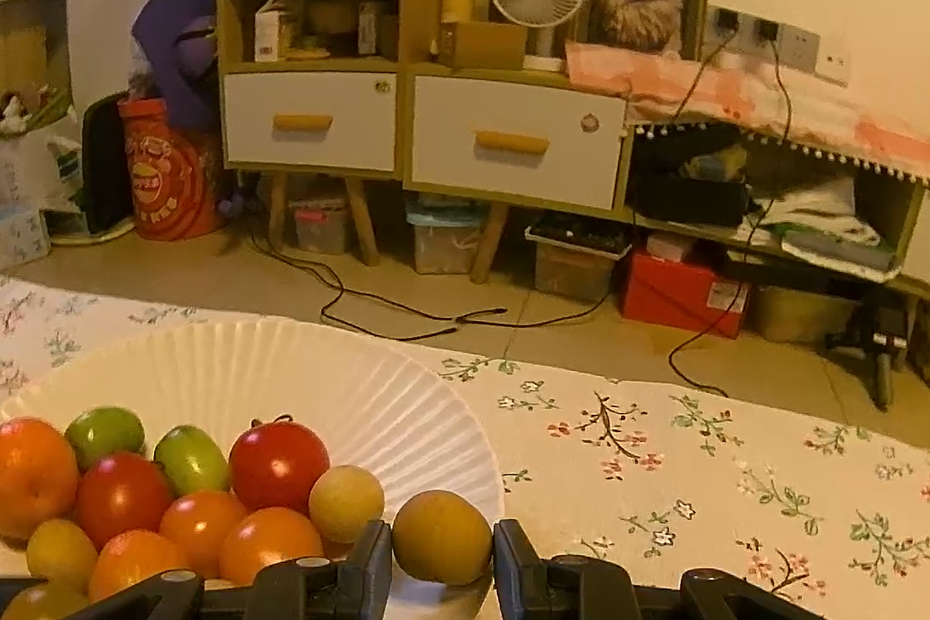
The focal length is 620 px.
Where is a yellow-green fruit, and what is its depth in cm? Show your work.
Location: (443, 536)
Endpoints: (434, 581), (450, 493)
Span in pixels = √((450 − 434)² + (581 − 493)²) = 89 px
Physical span ≈ 2.1 cm
Depth = focal length × physical span / span in pixels = 620 × 2.1 / 89 = 14.6 cm
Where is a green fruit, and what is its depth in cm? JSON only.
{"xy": [103, 431], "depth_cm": 20.9}
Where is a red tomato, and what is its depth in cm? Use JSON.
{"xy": [125, 492], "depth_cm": 18.6}
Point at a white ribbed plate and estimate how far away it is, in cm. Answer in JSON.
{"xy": [378, 409], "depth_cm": 24.2}
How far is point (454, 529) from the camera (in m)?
0.138
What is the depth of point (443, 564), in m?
0.137
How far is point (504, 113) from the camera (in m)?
0.950
